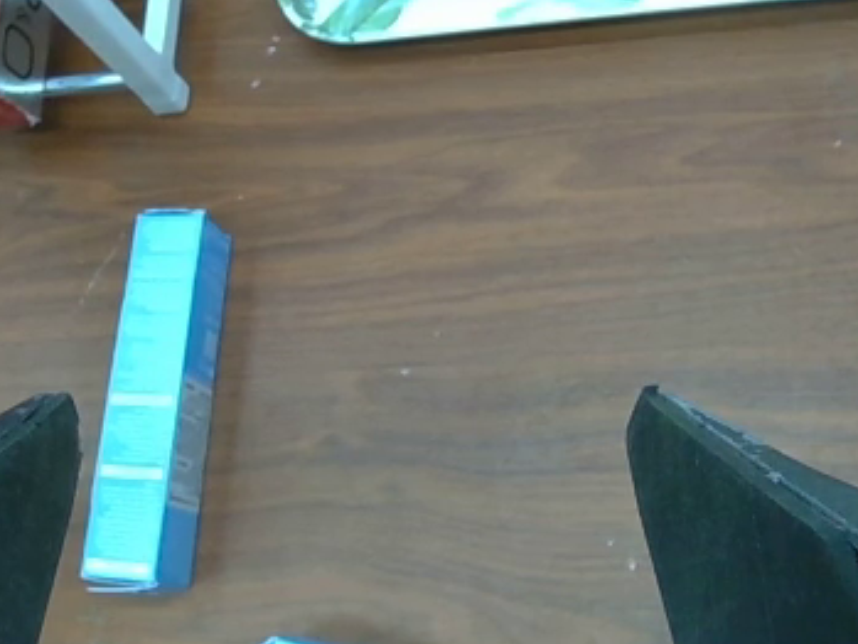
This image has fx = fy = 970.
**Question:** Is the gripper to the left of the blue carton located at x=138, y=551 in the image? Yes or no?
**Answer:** No

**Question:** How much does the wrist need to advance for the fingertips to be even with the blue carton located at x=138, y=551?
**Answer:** Approx. 0.086 m

